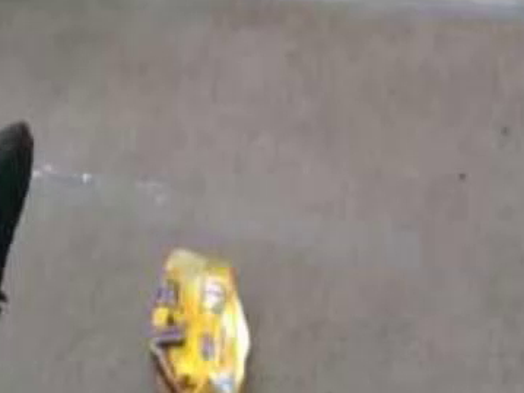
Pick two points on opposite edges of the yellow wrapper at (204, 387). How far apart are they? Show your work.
Actual size ~ 6.6 cm
Edge pixels: (155, 383), (241, 391)
Size in pixels = sqrt((241 - 155)**2 + (391 - 383)**2) = 86 px
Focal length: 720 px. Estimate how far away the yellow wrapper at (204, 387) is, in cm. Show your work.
Distance from the camera = focal length * actual size / size in pixels = 720 * 6.6 / 86 = 55.3 cm
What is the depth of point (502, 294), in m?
0.631
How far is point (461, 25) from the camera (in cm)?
102.4
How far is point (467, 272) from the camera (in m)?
0.652
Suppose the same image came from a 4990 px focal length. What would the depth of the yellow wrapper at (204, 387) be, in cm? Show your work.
Distance from the camera = focal length * actual size / size in pixels = 4990 * 6.6 / 86 = 383.0 cm
